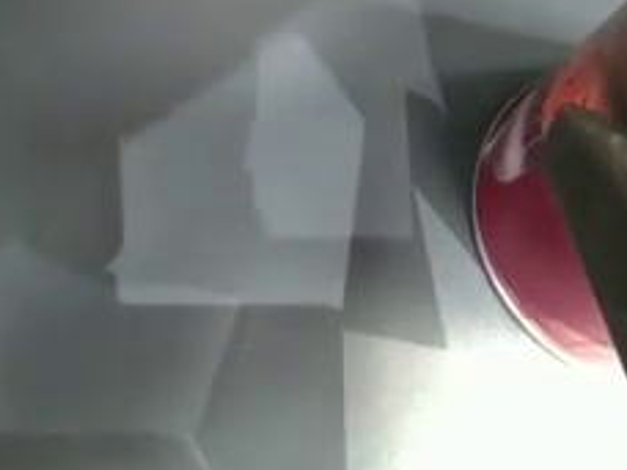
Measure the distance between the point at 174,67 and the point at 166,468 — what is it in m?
0.08

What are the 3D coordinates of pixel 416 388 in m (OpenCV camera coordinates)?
(0.018, 0.029, 0.178)

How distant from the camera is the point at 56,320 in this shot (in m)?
0.16

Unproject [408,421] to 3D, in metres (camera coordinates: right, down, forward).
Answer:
(0.016, 0.035, 0.177)

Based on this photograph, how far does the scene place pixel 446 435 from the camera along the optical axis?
178mm

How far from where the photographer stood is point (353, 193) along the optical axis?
0.18 m

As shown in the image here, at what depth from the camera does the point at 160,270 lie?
6.70 inches

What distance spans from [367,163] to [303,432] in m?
0.06

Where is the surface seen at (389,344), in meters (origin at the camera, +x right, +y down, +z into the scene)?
(0.013, 0.021, 0.179)

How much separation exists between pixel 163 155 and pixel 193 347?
3.8 centimetres

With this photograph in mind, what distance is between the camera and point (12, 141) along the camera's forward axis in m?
0.17

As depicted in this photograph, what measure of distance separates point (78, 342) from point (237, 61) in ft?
0.22

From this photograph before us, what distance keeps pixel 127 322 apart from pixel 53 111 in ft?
0.15

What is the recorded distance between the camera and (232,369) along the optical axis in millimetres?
170

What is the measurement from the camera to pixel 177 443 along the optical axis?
0.17 metres

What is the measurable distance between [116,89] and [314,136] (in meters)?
0.04

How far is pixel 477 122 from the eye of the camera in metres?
0.19

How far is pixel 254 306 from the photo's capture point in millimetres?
174
